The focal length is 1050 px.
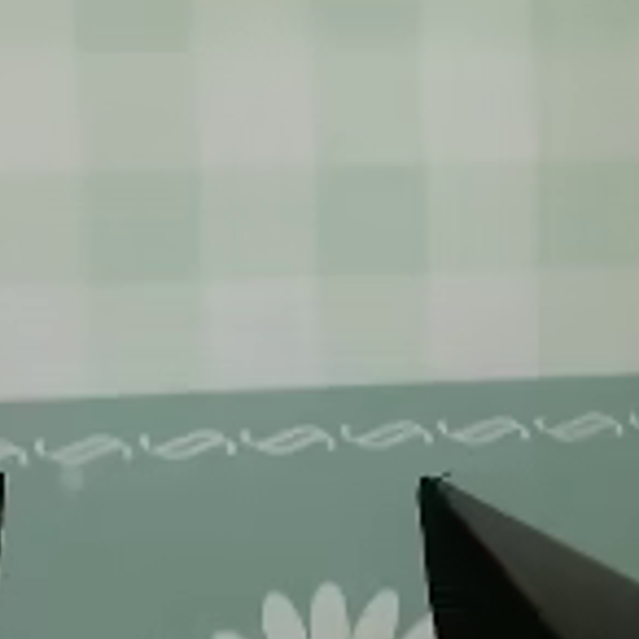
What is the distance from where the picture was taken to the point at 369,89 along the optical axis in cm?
35.8

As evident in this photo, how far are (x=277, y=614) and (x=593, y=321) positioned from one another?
14.9cm

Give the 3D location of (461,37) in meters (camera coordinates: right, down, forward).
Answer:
(0.048, -0.095, 0.364)

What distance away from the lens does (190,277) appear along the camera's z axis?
1.142 feet

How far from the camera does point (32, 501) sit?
1.117ft

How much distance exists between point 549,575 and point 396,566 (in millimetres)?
279

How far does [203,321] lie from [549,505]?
0.138 m

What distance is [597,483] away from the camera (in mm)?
379

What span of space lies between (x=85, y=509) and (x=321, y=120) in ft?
0.500

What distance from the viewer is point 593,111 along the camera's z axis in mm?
374

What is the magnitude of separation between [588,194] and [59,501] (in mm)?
209

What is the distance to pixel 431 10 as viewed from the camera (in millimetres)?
361

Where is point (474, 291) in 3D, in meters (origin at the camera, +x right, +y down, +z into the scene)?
(0.053, -0.010, 0.368)

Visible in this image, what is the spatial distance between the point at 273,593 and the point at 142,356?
0.093 m

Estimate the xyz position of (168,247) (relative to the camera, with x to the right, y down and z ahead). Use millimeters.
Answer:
(-50, -24, 346)

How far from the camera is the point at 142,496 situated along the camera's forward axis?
34.8 centimetres

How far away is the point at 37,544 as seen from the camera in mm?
341

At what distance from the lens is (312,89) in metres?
0.354
